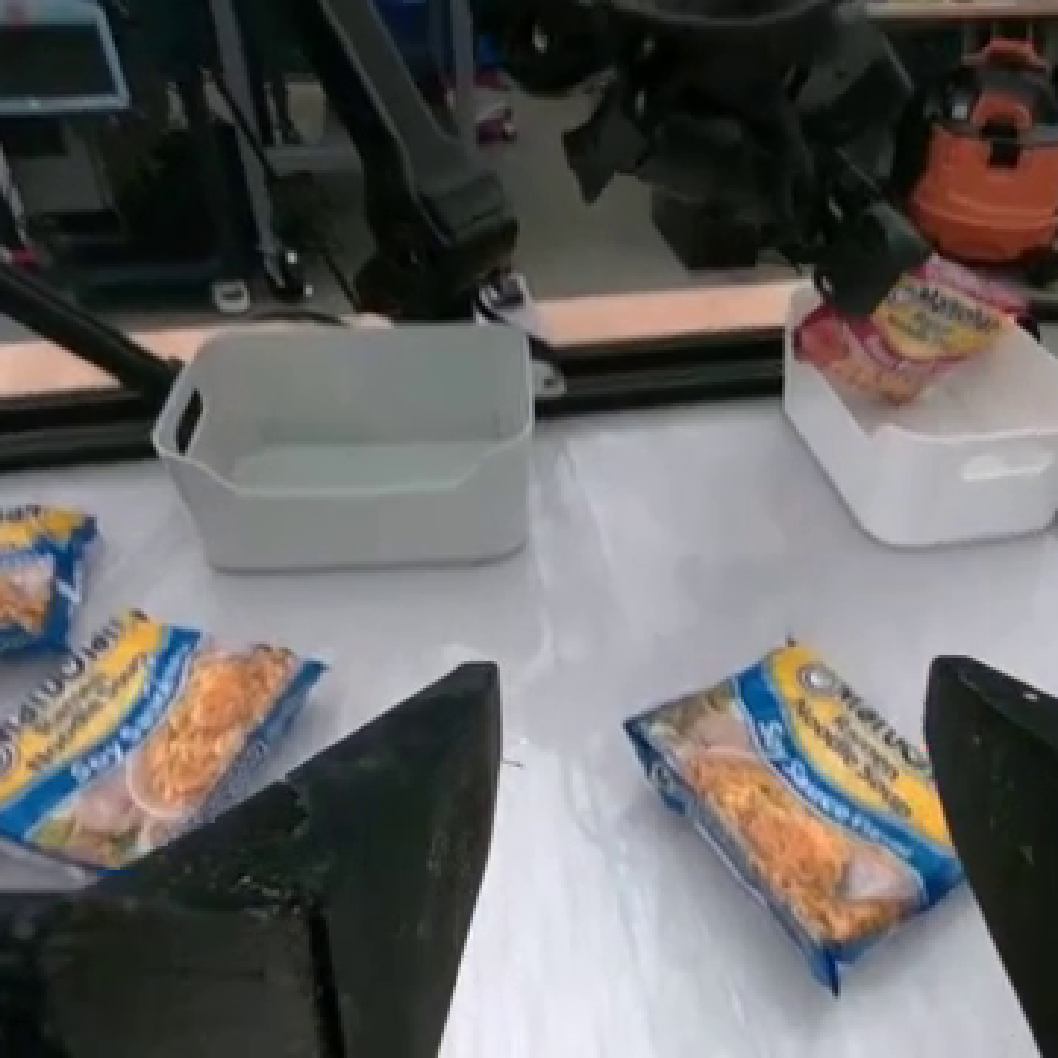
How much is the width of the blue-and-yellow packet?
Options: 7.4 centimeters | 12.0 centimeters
12.0 centimeters

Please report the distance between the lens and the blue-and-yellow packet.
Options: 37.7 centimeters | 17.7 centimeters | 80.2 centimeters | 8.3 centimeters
37.7 centimeters

